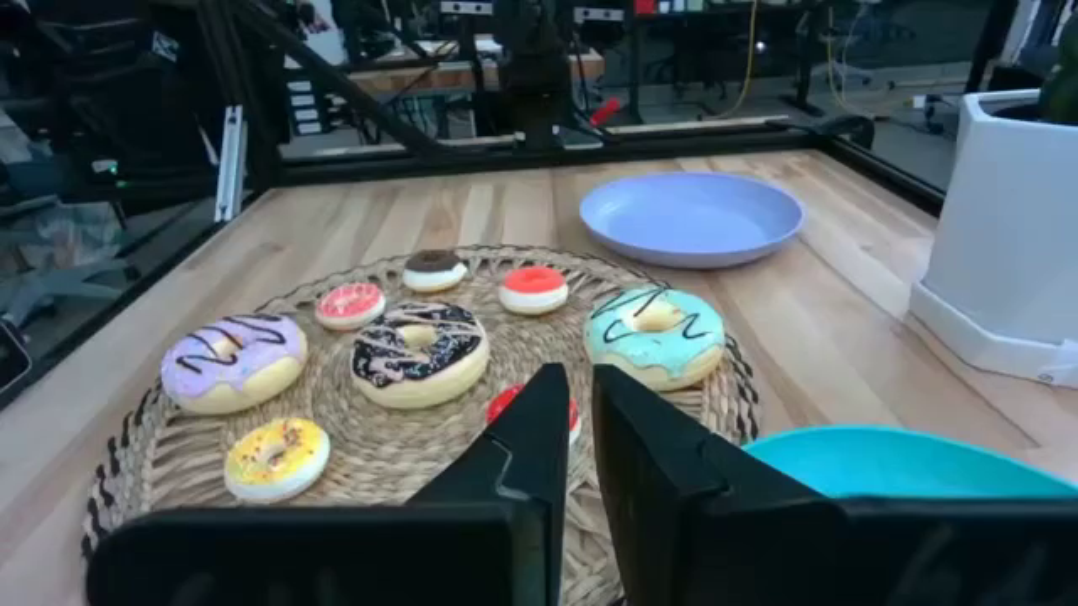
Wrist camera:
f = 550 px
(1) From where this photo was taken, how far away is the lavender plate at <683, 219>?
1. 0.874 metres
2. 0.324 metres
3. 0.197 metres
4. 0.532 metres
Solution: 4
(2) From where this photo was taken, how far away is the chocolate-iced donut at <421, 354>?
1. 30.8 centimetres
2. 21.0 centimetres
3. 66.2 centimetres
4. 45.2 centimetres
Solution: 1
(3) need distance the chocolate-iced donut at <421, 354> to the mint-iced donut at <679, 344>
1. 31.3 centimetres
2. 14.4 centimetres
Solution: 2
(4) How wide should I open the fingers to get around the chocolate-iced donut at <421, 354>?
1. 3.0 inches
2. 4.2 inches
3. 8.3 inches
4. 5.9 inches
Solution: 1
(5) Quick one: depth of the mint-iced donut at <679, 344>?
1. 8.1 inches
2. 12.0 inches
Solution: 2
